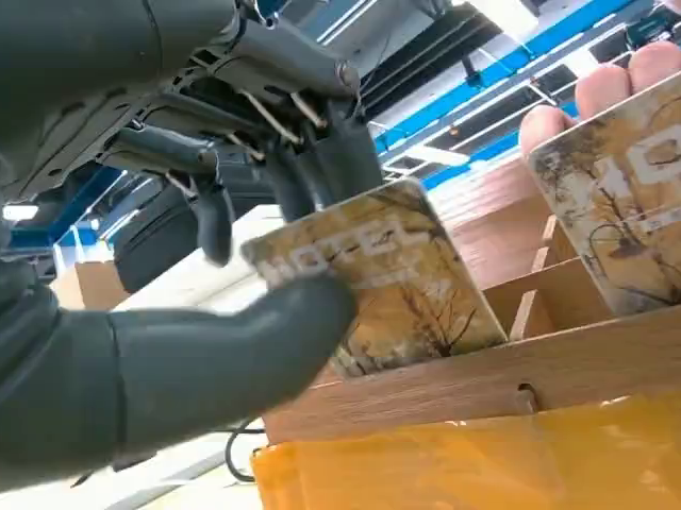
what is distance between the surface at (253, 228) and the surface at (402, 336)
My estimate is 45.5cm.
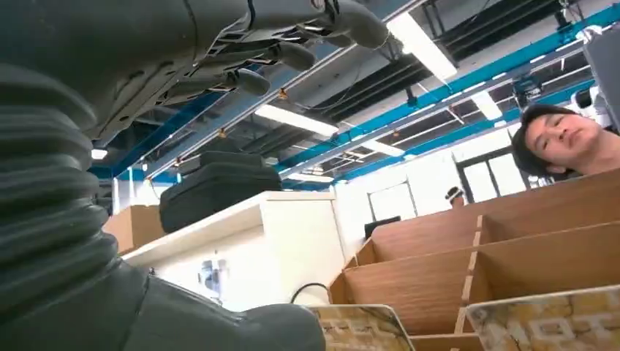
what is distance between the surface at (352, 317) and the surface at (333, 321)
My estimate is 0.9cm.
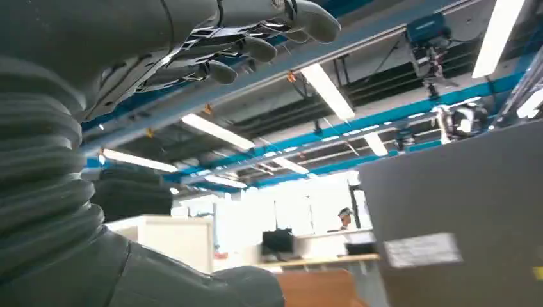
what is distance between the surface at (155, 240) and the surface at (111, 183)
My estimate is 23.9cm.
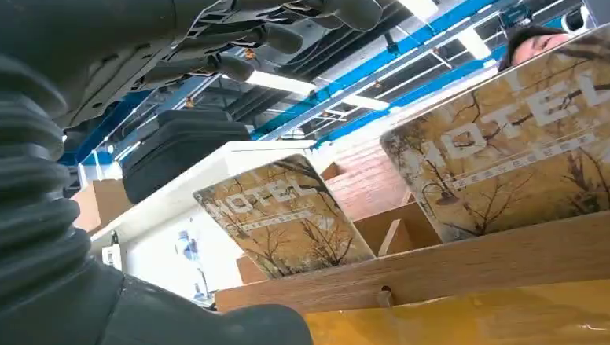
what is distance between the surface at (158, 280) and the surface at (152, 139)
My estimate is 53.1cm.
